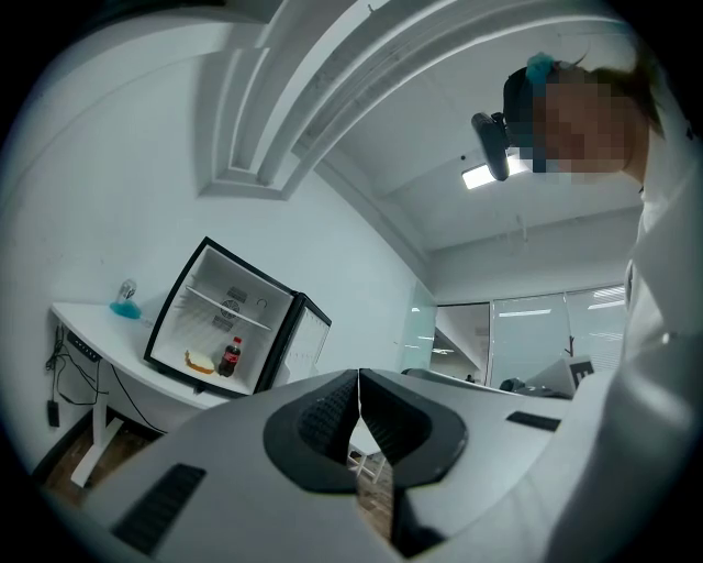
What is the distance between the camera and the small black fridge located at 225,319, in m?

0.61 m

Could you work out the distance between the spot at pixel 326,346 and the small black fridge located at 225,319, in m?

0.79 m

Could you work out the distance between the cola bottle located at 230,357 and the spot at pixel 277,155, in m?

1.18 m

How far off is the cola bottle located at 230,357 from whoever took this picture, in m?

0.50 m

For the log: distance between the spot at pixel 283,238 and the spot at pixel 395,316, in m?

1.46 m

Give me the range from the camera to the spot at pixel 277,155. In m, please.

0.87 m

